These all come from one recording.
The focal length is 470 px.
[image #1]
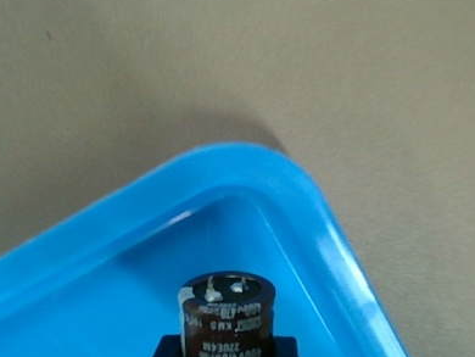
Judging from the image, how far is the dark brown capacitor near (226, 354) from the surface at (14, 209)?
11.5 centimeters
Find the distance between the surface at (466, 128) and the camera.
18.8 centimeters
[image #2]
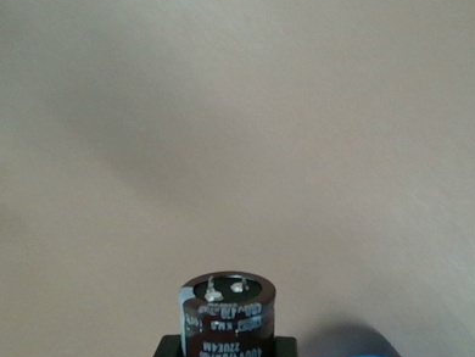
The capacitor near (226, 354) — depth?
14.0 centimeters
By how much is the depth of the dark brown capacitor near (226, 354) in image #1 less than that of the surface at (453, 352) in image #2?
16.0 centimeters
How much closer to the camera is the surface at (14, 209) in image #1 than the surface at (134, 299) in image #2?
12.6 centimeters
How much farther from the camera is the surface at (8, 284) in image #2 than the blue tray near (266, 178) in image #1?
17.4 centimeters
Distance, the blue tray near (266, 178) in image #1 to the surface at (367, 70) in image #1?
6.4 centimeters
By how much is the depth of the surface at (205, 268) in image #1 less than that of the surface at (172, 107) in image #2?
10.7 centimeters
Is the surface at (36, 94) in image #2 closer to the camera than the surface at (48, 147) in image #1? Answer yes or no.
No
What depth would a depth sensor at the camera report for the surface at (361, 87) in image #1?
18.6 centimeters
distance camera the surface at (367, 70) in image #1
18.5 centimeters
